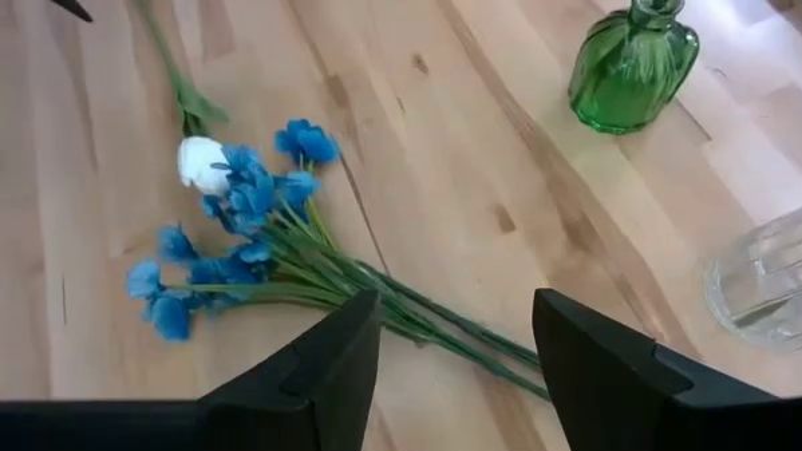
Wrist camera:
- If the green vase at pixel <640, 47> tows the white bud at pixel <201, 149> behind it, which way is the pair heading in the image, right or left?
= right
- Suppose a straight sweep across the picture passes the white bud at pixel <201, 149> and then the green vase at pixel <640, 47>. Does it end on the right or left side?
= right
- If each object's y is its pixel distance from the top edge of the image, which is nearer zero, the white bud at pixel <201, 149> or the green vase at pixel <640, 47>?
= the green vase
